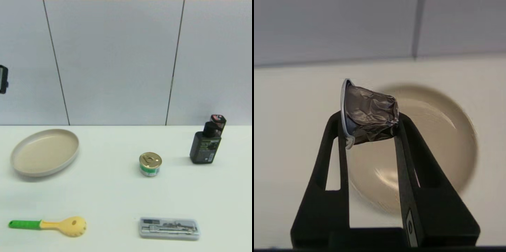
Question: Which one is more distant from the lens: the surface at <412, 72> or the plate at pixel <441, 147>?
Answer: the surface at <412, 72>

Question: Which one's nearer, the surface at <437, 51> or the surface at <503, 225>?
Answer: the surface at <503, 225>

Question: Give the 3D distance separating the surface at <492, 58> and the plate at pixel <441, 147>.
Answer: around 20.3 cm

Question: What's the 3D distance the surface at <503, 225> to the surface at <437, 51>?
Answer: around 30.9 cm

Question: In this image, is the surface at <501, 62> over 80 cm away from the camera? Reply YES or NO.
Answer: NO

